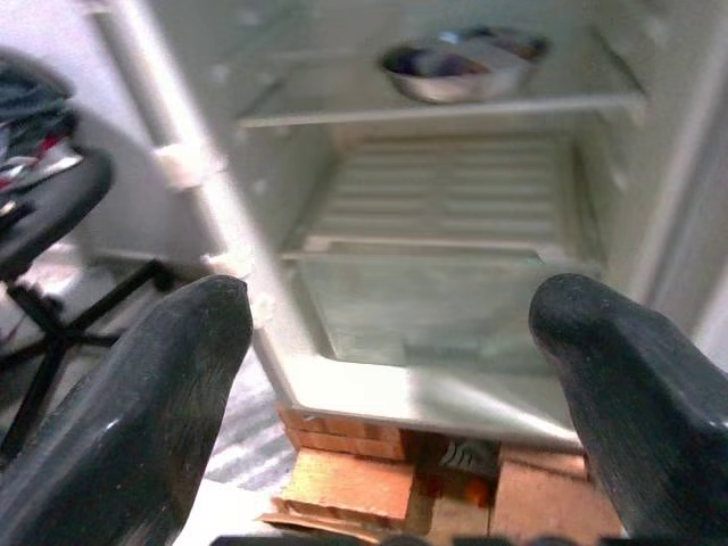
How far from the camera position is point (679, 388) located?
0.202 ft

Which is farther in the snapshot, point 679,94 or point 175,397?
point 679,94

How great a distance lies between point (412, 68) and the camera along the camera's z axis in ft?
1.428

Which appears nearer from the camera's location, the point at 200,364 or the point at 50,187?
the point at 200,364

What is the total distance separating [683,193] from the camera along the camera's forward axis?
1.048ft

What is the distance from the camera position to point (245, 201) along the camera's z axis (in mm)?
507

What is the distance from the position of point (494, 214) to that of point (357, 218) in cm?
16.6

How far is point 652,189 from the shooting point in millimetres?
362

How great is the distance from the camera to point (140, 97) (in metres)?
0.383

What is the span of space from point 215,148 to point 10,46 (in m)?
0.828

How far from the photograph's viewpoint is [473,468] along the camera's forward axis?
80.6cm

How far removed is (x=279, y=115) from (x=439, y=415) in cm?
44.0

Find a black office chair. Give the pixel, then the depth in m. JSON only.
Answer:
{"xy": [46, 217], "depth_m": 0.816}

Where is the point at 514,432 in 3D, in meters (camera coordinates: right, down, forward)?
(0.198, 0.213, 0.610)

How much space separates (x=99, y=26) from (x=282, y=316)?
0.372m

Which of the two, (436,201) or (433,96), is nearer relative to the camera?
(433,96)

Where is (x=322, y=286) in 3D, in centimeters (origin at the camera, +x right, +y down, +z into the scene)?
(-5.8, 1.7, 61.3)

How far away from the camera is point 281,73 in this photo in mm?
512
